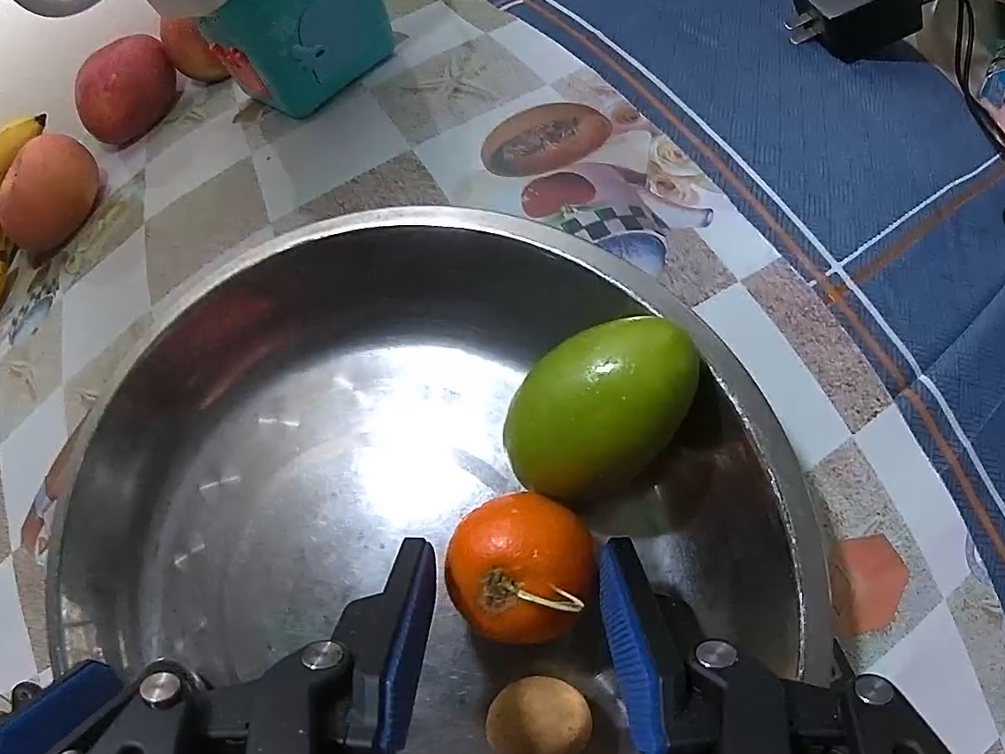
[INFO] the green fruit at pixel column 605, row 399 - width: 3.4 cm
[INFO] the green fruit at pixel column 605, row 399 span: 5.3 cm
